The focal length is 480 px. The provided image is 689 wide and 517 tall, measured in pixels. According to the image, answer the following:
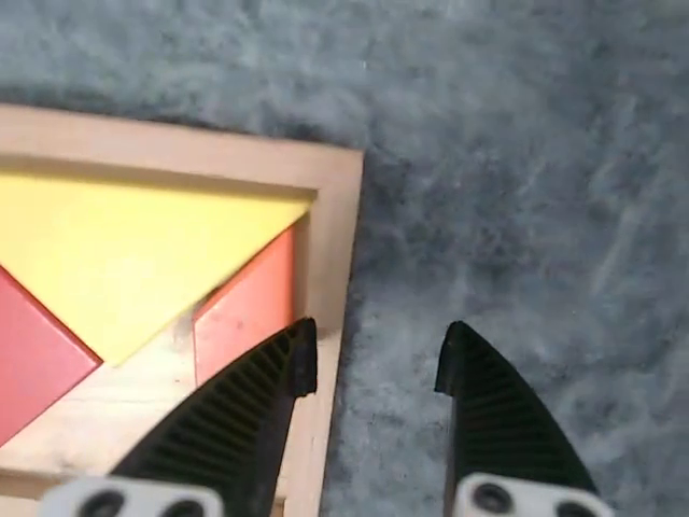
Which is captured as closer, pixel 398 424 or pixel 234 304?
pixel 234 304

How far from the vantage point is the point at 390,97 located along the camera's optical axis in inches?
4.62

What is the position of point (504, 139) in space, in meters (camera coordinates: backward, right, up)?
(-0.120, 0.037, 0.029)

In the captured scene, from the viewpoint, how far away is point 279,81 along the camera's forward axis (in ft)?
0.382

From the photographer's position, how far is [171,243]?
0.392 feet

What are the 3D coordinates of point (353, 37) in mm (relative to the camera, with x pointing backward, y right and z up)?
(-113, 0, 52)

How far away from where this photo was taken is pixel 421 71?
0.115 m

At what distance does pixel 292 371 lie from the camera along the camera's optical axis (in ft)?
0.361

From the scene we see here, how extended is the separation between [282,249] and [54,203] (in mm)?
55

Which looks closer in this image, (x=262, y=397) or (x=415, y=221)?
(x=262, y=397)

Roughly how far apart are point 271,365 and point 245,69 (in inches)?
2.74

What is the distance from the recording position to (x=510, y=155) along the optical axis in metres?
0.121

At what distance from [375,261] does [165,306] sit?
5.6 cm

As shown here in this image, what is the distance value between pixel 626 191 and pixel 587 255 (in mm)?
19

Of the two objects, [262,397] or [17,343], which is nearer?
[262,397]

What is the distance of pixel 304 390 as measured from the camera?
115mm

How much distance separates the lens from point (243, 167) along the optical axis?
0.114 meters
